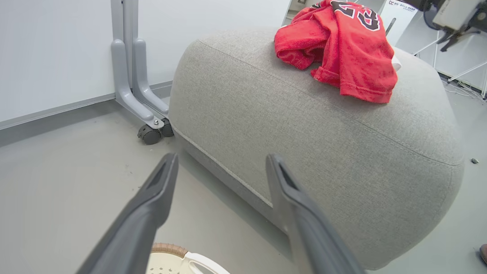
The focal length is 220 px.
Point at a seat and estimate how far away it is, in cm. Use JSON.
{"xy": [333, 152], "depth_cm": 32.3}
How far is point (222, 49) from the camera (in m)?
0.423
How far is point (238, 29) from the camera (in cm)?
48.2
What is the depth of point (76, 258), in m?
0.388
